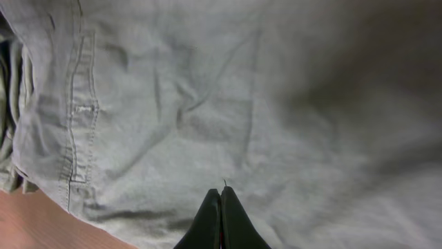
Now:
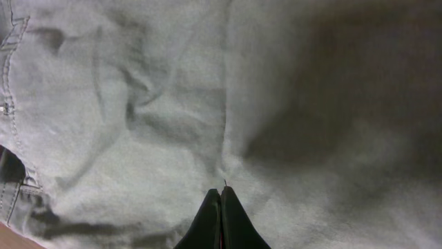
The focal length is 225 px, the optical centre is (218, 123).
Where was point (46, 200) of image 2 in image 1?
[92, 193]
